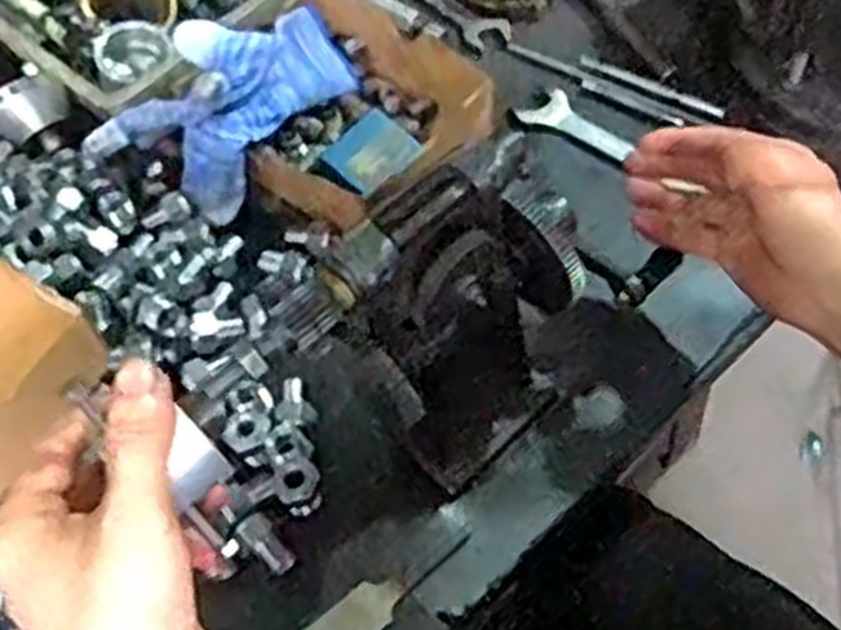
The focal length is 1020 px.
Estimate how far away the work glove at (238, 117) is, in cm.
62.5
